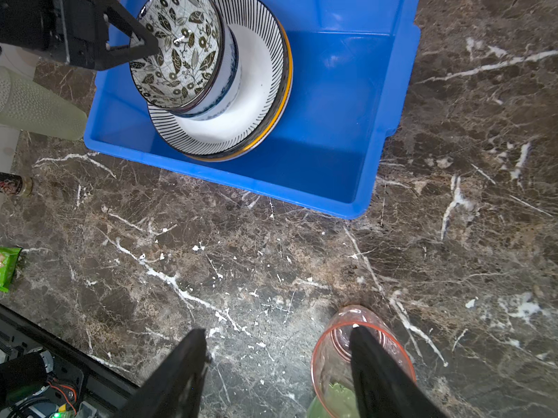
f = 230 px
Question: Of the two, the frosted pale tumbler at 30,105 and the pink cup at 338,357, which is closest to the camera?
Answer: pink cup

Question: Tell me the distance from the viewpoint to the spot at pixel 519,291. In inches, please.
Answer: 9.5

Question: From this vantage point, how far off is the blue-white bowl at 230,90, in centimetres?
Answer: 26.4

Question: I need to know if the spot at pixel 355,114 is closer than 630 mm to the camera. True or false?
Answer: True

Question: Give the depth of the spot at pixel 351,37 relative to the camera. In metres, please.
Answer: 0.308

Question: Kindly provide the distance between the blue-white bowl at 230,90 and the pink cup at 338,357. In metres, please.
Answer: 0.321

